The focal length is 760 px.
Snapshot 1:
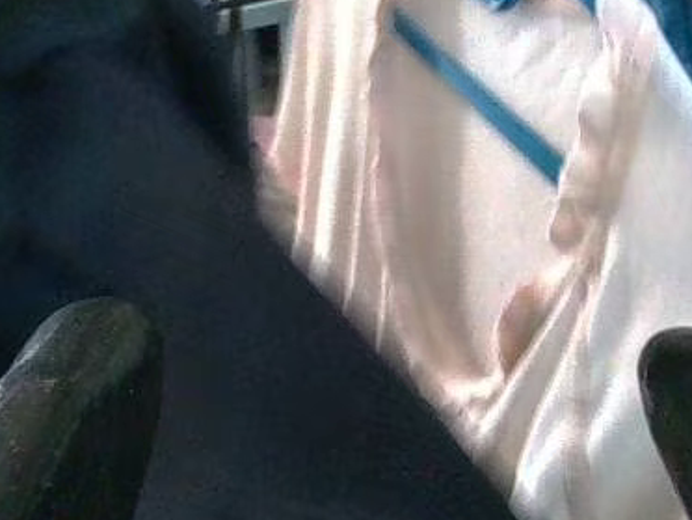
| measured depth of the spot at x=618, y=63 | 9.9 in. |
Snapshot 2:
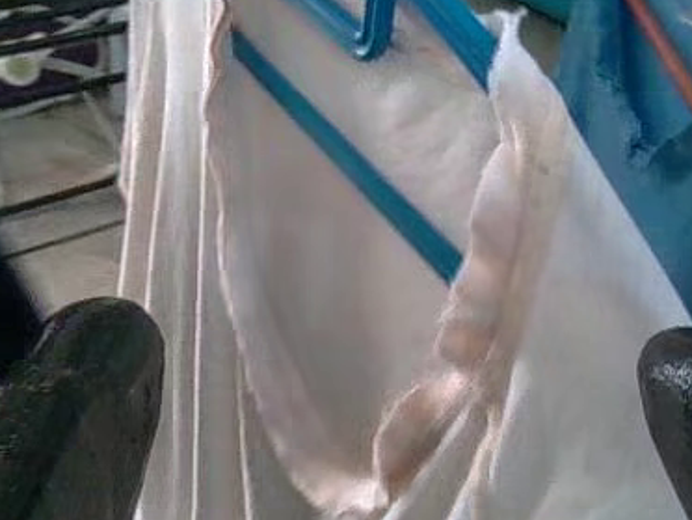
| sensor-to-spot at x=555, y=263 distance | 6.5 in. |
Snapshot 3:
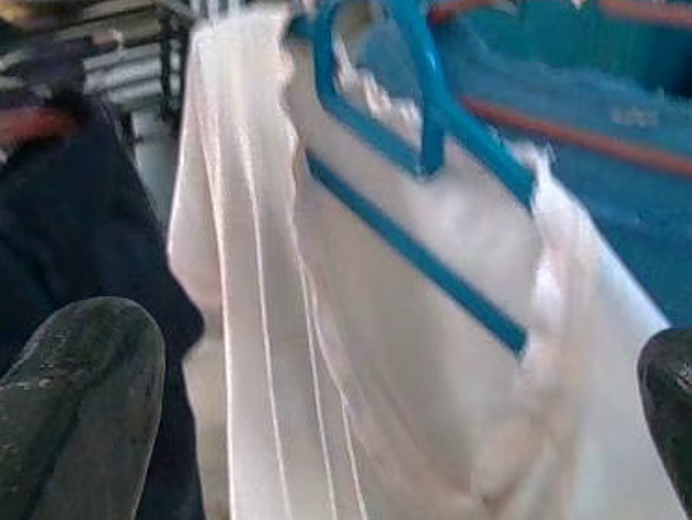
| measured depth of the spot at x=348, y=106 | 13.0 in. |
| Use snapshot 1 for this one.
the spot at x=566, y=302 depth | 11.6 in. |
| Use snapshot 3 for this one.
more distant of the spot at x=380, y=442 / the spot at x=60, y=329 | The spot at x=380, y=442. |
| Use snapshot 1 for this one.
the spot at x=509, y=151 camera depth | 13.0 in. |
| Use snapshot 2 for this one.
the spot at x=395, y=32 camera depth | 9.2 in. |
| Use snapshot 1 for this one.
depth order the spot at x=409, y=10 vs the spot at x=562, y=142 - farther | The spot at x=409, y=10. |
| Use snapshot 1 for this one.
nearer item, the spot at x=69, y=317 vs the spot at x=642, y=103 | The spot at x=69, y=317. |
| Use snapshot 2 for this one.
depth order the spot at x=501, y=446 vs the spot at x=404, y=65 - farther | The spot at x=404, y=65. |
